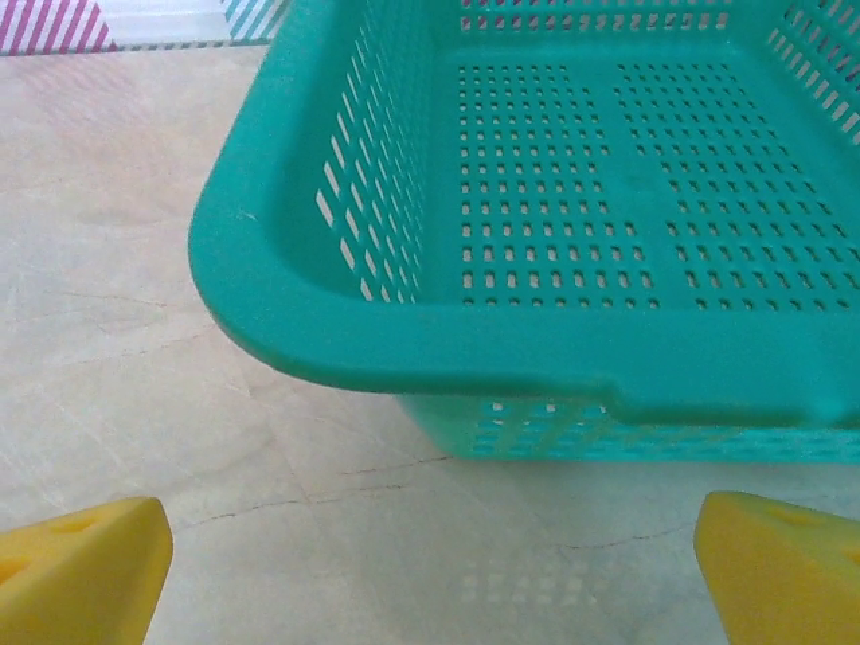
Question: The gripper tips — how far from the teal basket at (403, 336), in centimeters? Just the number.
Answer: 4.0

